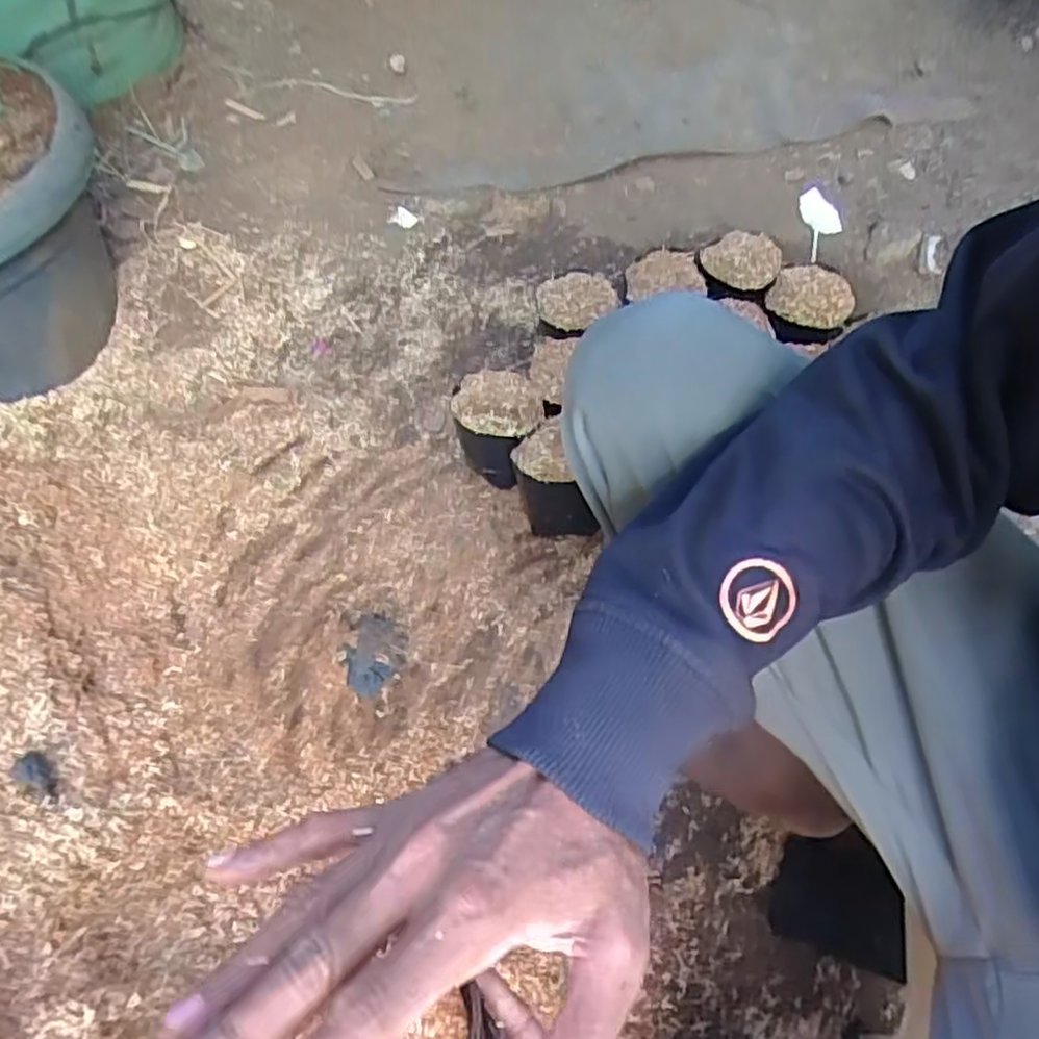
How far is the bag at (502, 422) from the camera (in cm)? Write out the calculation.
Edge pixels: (501, 370), (501, 489)
True span ≈ 13.2 cm
Span in pixels = 489 - 370 = 119 px
Focal length ≈ 780 px
Depth = focal length · true span / span in pixels = 780 · 13.2 / 119 = 86.5 cm
